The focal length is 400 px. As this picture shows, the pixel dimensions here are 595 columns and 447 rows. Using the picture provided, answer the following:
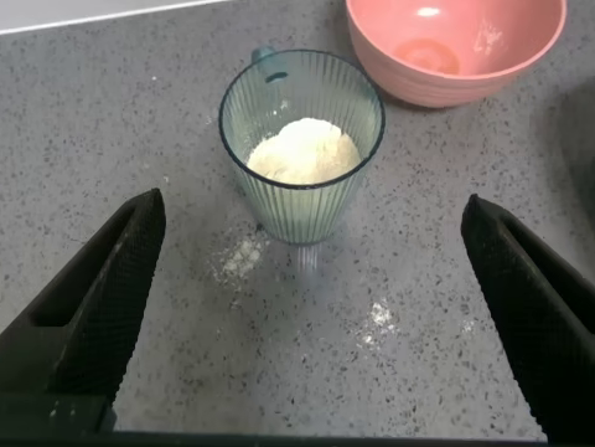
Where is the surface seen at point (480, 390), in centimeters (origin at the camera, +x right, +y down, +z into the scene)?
(11.4, 10.5, 25.6)

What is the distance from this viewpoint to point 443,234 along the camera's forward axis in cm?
29.3

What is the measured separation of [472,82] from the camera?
0.26 metres

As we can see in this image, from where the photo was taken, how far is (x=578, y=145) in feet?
1.05

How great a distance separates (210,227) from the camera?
296 millimetres

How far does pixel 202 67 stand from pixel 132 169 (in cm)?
11.3

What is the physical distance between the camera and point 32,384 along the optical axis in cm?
6.1

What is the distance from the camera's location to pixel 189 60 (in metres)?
0.35

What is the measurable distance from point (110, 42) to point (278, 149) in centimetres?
22.6

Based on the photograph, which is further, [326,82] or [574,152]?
[574,152]

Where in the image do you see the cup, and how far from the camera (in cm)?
(301, 142), 26.0 cm

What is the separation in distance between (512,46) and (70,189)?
35.9cm

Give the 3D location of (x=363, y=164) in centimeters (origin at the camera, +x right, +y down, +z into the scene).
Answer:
(3.1, -2.8, 19.4)

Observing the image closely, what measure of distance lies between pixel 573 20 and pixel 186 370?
0.43 meters

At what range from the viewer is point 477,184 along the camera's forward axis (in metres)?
0.31

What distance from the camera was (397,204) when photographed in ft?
0.99

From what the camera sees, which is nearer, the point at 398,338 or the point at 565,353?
the point at 565,353
